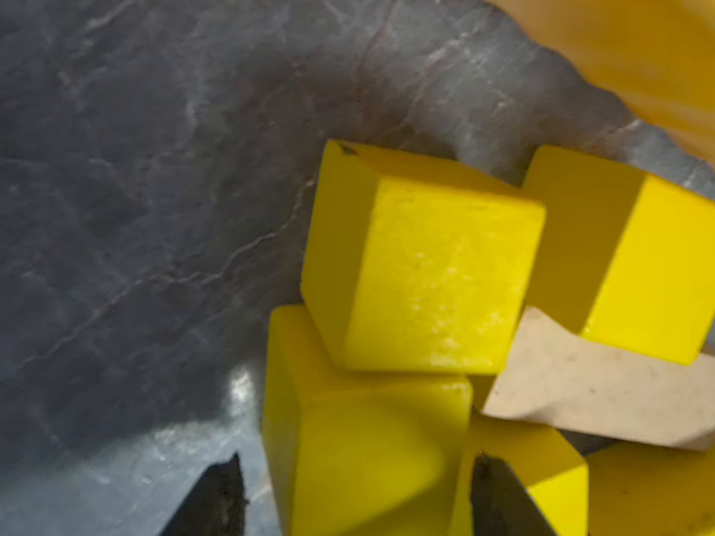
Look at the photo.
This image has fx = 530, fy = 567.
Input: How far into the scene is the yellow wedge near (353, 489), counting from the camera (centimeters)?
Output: 9.0
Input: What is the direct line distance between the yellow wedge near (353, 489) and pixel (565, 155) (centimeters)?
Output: 7.2
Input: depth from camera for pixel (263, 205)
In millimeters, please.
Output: 101
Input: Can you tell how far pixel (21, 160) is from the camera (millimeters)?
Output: 85
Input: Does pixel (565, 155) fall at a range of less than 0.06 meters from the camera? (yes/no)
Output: No
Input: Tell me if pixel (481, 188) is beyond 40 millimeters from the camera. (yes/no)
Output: Yes
